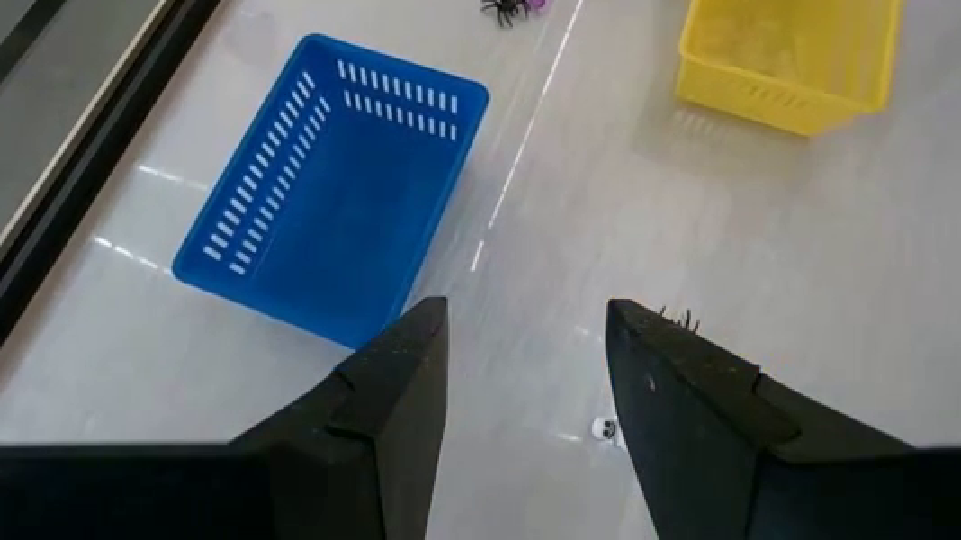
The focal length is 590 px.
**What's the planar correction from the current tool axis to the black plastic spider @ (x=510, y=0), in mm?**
12 millimeters right; 62 millimeters up

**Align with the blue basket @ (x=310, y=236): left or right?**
Left

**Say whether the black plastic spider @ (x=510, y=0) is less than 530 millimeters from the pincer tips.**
Yes

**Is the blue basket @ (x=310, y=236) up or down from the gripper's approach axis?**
Down

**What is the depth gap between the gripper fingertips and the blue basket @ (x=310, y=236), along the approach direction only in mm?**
Approximately 224 millimeters

